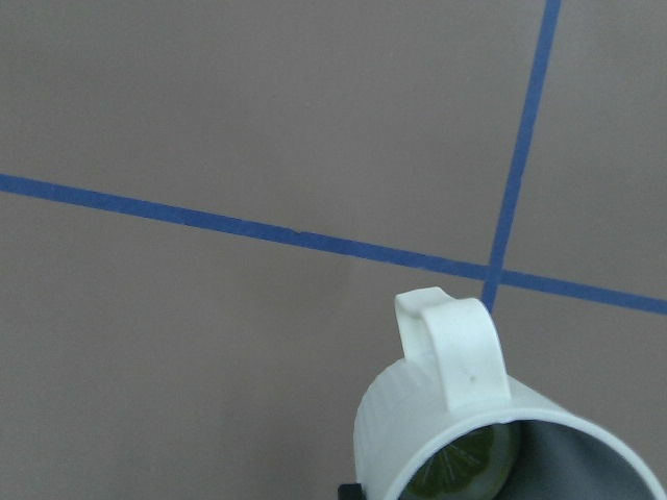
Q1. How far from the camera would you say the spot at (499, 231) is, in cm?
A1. Roughly 32.0 centimeters

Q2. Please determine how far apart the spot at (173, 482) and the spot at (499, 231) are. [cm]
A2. Roughly 26.4 centimeters

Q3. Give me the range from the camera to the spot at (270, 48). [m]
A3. Roughly 0.293 meters

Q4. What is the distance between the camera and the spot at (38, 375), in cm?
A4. Roughly 29.2 centimeters

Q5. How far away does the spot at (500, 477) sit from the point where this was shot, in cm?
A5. Roughly 18.7 centimeters

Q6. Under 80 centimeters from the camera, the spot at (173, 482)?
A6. Yes

